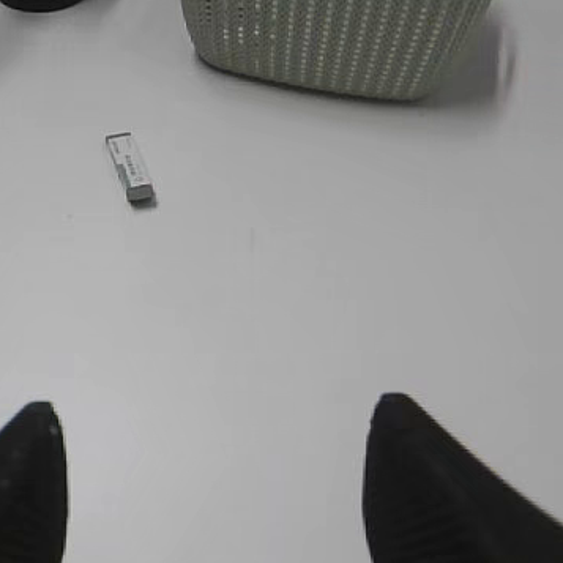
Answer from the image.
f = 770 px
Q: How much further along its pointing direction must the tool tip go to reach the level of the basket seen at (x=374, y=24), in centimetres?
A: approx. 39.1cm
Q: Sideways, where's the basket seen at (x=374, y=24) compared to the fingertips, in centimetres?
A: 10.0cm to the right
